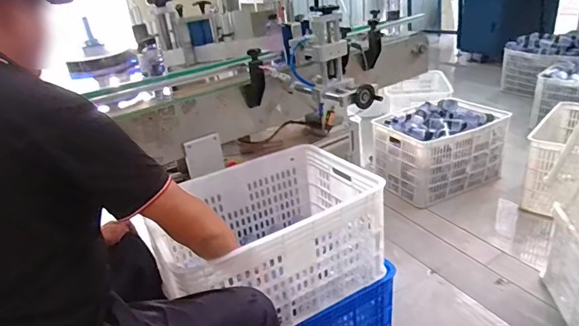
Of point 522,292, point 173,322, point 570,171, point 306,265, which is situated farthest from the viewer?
point 522,292

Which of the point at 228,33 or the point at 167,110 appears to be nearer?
the point at 167,110

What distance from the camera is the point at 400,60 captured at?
188.8 centimetres

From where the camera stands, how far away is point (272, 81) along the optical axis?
1488 millimetres

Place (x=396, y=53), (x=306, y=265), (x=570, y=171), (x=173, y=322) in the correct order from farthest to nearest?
1. (x=396, y=53)
2. (x=570, y=171)
3. (x=306, y=265)
4. (x=173, y=322)

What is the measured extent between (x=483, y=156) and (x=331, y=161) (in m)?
1.150

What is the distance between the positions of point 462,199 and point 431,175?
0.738ft

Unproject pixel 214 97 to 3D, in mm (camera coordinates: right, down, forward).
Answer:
(-248, -217, 1384)

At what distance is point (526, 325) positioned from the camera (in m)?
1.432

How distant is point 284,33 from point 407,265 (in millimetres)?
1079

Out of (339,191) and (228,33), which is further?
(228,33)

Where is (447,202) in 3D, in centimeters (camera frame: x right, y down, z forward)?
(80.5, 19.9, 211.4)

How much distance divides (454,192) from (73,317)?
192.5 centimetres

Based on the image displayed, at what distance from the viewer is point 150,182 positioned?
79.4cm

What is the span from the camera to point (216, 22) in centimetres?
156.1

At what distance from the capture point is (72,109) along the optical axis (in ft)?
2.346

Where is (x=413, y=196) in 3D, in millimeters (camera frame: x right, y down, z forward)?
(642, 175, 2146)

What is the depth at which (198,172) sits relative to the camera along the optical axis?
138.8cm

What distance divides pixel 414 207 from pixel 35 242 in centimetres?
174.7

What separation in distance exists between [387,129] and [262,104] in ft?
2.900

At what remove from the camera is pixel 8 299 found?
65.1 centimetres

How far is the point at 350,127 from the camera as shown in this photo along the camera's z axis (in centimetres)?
171.8
